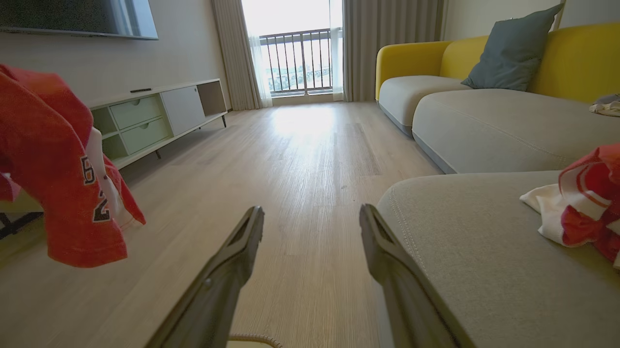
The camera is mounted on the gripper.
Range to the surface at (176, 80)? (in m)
2.36

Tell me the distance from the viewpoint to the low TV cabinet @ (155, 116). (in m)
1.61

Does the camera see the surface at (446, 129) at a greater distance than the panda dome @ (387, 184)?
Not in view

